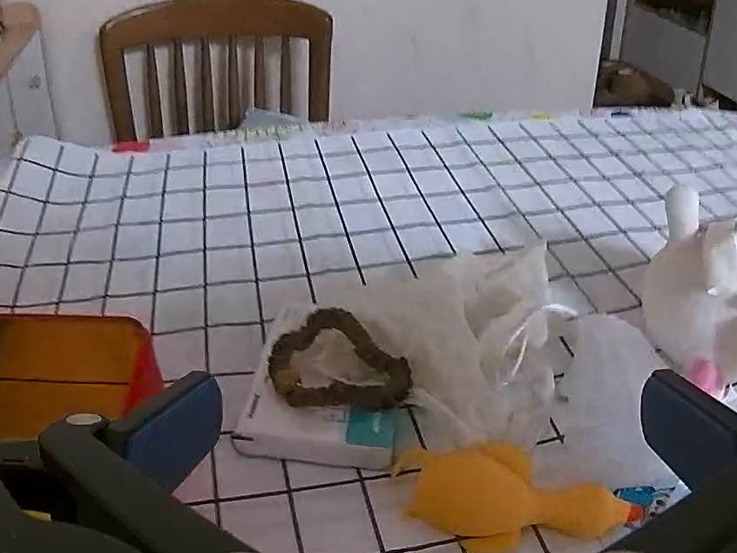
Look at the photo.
| the brown scrunchie measured width (meters) | 0.053 |
| length of the brown scrunchie (meters) | 0.078 |
